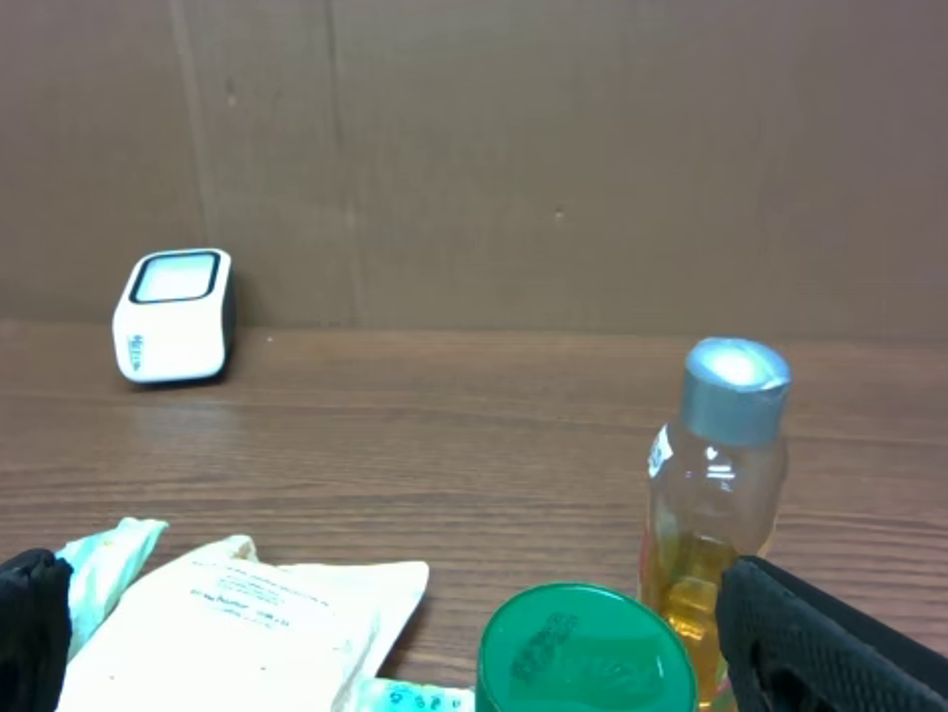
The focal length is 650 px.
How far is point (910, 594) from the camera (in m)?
0.320
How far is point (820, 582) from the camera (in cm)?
33.1
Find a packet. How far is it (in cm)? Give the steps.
Pixel: (233, 634)
Edge pixels: (103, 623), (403, 623)
Apparent size = 403 − 103 = 300 px
Physical size ≈ 13.1 cm
Depth = focal length × physical size ÷ apparent size = 650 × 13.1 ÷ 300 = 28.4 cm
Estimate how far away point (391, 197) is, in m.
0.599
